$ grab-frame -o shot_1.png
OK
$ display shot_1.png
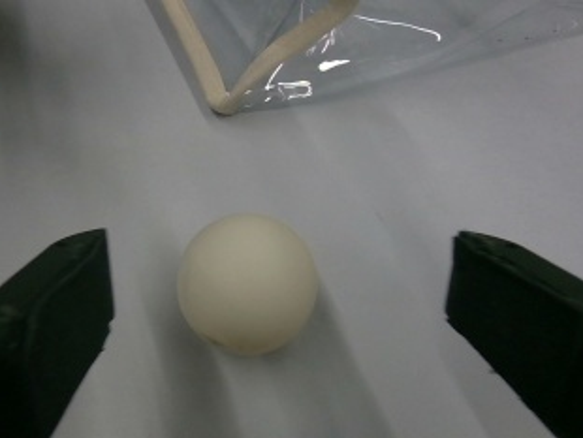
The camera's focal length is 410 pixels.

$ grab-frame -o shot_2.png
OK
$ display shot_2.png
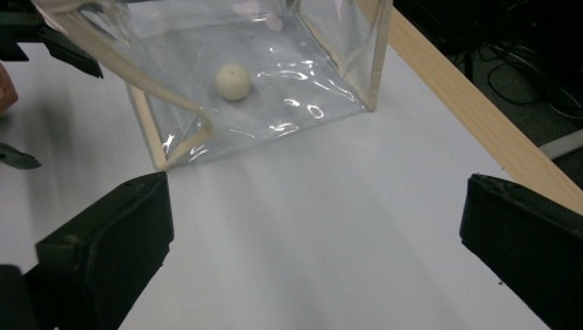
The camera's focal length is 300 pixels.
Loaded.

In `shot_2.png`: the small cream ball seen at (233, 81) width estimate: 3.7 cm.
